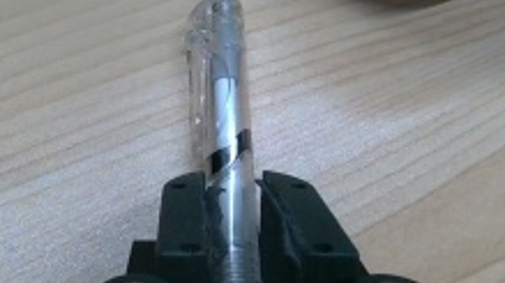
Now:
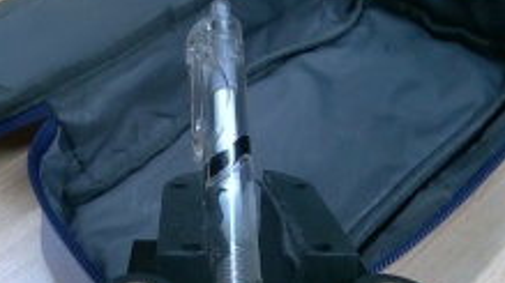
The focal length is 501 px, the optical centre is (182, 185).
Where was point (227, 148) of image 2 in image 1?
moved
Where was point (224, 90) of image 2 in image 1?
moved
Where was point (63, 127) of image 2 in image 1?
out of view
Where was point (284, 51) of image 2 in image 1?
out of view
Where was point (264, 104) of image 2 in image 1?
out of view
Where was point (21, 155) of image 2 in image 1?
out of view
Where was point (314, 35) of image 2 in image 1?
out of view
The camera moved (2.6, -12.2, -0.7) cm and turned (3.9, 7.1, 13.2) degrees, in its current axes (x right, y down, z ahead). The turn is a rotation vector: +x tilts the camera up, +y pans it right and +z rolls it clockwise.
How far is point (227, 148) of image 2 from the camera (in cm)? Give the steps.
In image 1: it moved, so can't triangulate
Estimated depth ≈ 10.9 cm
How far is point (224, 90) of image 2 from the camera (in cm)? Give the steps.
In image 1: it moved, so can't triangulate
Estimated depth ≈ 12.0 cm
